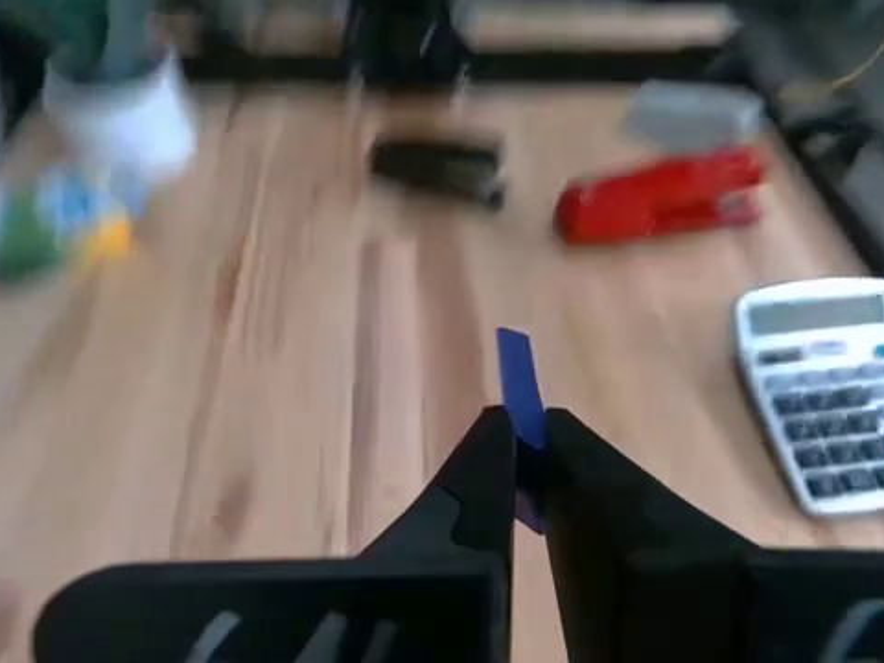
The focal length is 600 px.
The breadth of the red stapler is about 0.055 m.
Looking through the camera, the red stapler is about 0.463 m away.
Judging from the image, the red stapler is about 0.166 m long.
